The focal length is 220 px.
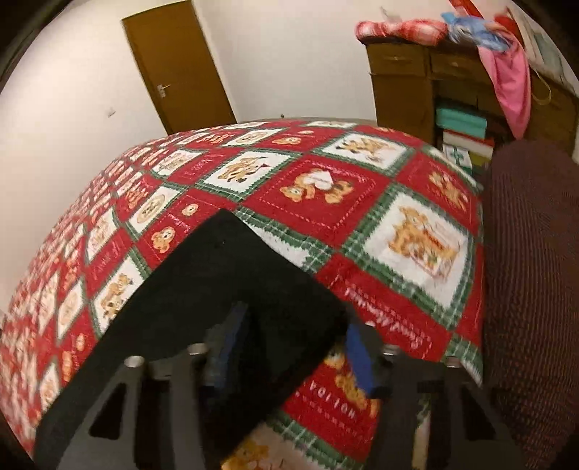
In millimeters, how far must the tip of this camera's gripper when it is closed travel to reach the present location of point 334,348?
34

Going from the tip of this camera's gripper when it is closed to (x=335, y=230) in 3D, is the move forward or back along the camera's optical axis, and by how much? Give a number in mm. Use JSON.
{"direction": "forward", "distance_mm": 26}

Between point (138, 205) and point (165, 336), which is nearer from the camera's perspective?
point (165, 336)

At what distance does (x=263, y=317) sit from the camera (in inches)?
4.34

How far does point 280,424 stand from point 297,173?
0.200 m

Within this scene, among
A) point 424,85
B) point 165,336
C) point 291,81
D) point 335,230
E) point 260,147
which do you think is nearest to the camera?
point 165,336

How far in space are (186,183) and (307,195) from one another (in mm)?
177

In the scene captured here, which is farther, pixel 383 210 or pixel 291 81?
pixel 291 81

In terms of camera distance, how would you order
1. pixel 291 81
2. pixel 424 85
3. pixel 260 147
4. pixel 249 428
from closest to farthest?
pixel 249 428
pixel 260 147
pixel 424 85
pixel 291 81

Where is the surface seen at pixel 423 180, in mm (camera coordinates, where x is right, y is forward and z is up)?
(129, 183, 68)

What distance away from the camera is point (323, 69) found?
1498 mm

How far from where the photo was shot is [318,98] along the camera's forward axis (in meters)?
1.764

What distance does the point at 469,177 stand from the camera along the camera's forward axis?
8.10 inches

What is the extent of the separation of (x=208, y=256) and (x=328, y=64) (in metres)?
2.128

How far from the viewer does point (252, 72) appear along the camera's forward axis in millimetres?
1821

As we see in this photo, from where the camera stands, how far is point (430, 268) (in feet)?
0.424

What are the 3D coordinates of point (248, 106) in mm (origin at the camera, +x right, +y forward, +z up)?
(-527, 2236, 1708)

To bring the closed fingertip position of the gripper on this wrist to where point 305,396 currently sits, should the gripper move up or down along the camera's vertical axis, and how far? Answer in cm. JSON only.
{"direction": "down", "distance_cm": 4.0}

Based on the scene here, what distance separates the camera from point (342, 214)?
0.163m

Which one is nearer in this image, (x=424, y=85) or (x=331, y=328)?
(x=331, y=328)

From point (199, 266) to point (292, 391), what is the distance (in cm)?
9.3

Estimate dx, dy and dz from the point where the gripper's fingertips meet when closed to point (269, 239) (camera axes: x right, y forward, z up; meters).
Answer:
(-0.017, 0.030, 0.043)

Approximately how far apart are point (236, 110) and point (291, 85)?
926 millimetres

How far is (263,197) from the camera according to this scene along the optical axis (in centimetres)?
19.1

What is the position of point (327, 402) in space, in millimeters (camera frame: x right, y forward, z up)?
(18, 94, -79)

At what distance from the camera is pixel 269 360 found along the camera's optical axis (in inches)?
3.91
